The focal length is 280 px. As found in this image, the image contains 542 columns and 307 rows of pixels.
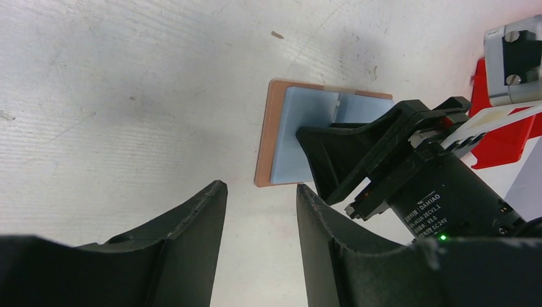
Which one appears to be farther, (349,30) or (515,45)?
(349,30)

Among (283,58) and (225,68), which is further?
(283,58)

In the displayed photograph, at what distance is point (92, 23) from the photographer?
0.556 feet

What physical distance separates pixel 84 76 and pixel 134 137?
0.169 ft

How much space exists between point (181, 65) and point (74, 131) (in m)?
0.09

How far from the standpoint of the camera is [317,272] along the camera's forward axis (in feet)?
0.27

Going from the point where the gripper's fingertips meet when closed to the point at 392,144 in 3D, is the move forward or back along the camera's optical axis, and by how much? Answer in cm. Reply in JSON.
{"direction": "forward", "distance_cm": 2.0}

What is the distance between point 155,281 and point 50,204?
189 millimetres

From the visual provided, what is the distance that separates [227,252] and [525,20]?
28.9 cm

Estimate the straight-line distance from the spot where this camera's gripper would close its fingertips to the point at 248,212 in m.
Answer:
0.15

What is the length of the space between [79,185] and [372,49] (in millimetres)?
292

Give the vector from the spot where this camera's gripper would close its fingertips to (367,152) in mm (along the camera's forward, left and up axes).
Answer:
(33, -70, 20)

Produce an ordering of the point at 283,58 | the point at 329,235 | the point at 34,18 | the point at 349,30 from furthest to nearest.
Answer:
1. the point at 349,30
2. the point at 283,58
3. the point at 34,18
4. the point at 329,235

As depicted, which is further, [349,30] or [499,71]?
[349,30]

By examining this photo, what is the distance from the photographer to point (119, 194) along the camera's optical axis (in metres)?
0.22

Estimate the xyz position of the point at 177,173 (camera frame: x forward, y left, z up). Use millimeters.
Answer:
(234, 78, -14)

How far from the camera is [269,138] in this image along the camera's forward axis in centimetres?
26.5

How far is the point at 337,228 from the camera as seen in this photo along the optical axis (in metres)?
0.09

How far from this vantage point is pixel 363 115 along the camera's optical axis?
0.32 metres

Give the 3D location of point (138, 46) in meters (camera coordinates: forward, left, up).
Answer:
(0.186, 0.089, 0.075)

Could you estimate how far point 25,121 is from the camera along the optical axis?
17.2 centimetres

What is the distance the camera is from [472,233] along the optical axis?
15.6 centimetres

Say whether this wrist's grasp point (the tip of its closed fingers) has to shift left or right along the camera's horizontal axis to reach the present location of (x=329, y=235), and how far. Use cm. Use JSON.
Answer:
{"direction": "right", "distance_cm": 2.2}

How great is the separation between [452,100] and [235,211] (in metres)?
0.21

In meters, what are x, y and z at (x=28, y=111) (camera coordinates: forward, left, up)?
(0.171, 0.151, 0.028)

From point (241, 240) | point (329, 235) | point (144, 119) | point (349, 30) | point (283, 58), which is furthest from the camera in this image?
point (241, 240)

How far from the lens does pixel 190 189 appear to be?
24.6cm
